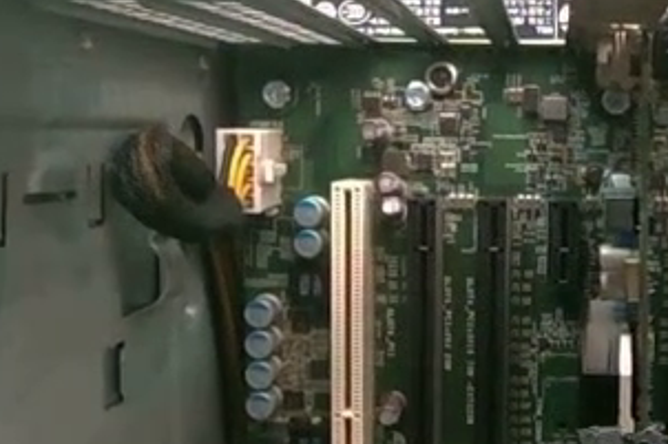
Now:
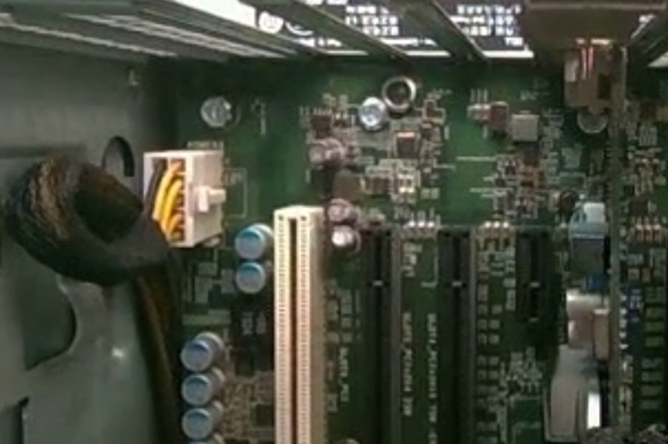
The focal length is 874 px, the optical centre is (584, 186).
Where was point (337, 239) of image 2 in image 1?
[386, 208]
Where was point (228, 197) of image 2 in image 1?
[288, 171]
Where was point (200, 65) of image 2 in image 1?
[265, 51]
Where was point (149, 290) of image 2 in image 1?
[217, 255]
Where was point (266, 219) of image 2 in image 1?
[322, 191]
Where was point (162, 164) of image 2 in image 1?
[233, 139]
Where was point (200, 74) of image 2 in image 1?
[262, 59]
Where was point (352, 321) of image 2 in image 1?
[399, 284]
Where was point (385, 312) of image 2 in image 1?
[430, 275]
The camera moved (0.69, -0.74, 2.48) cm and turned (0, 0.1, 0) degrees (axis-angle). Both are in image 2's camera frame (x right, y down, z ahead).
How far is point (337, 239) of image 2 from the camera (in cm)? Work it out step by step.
Same point in image 1: (386, 208)
Lens distortion: small
Without the rotation = (386, 208) rotated by (0, -0.1, 0) degrees = (384, 208)
Shift in x = 384 − 337 = 47 px
Pixels from centre = 384 − 584 = -200 px
Depth = (focal length × move right − pixels from centre × move ahead) / shift = (874 × 0.69 − (-200) × 2.48) / 47 = (603.06 − (-496)) / 47 = 1099.06 / 47 = 23.4 cm
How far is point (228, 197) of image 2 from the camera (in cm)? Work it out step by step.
Same point in image 1: (288, 171)
Lens distortion: small
Without the rotation = (288, 171) rotated by (0, -0.1, 0) degrees = (286, 171)
Shift in x = 286 − 228 = 58 px
Pixels from centre = 286 − 584 = -298 px
Depth = (focal length × move right − pixels from centre × move ahead) / shift = (874 × 0.69 − (-298) × 2.48) / 58 = (603.06 − (-739.04)) / 58 = 1342.1 / 58 = 23.1 cm
